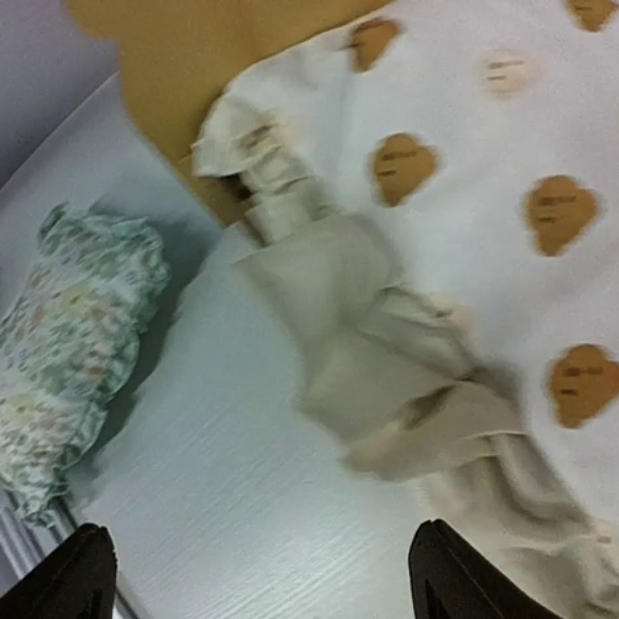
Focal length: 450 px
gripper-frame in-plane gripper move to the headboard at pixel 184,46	left 4.4 centimetres, then up 12.7 centimetres
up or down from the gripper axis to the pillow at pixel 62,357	down
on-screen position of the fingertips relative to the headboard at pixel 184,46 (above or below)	below
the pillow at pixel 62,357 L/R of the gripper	left
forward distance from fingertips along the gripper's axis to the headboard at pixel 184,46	21.1 centimetres
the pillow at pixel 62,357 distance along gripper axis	23.2 centimetres
